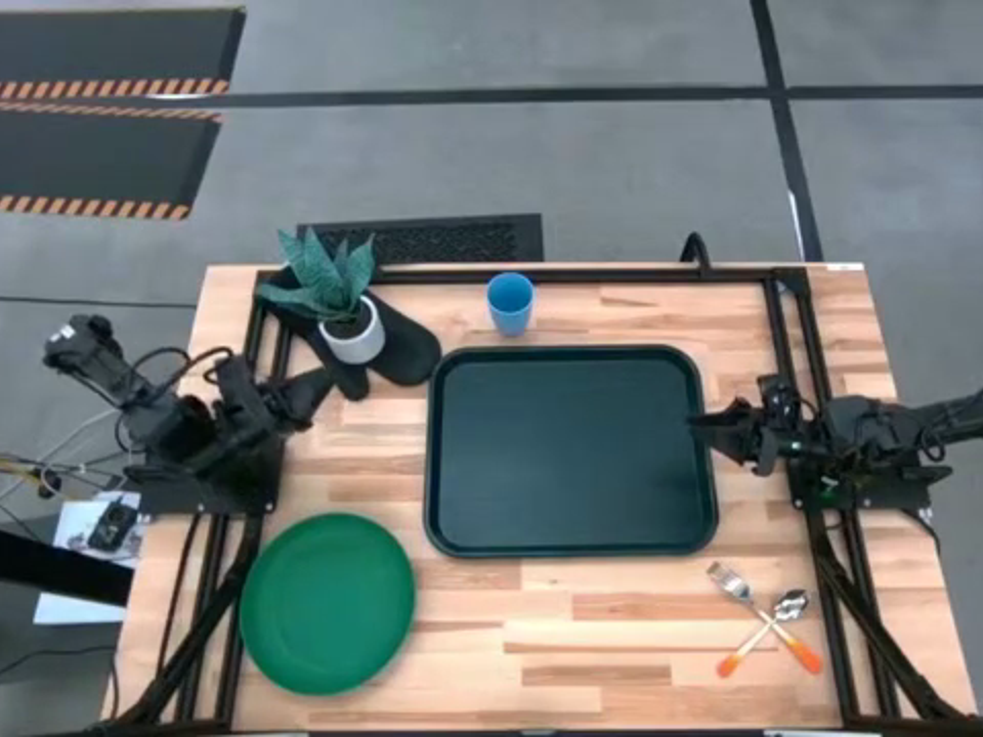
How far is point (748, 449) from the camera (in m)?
0.82
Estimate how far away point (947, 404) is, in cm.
86.5
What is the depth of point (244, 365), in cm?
79.3
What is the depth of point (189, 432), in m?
0.73
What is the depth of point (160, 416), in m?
0.69
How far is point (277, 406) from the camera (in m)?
0.75
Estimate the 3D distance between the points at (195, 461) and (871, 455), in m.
0.82
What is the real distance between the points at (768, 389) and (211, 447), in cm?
68.5
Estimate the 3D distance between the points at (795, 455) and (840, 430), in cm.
8.8
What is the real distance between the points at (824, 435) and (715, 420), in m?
0.14
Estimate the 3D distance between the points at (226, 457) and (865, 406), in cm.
76.3
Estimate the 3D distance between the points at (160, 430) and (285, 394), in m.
0.14
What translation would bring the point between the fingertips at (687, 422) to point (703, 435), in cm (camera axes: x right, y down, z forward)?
1.3, 1.3, -3.4
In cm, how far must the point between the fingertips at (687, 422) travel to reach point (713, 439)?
4.9
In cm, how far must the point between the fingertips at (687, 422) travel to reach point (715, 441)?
5.2
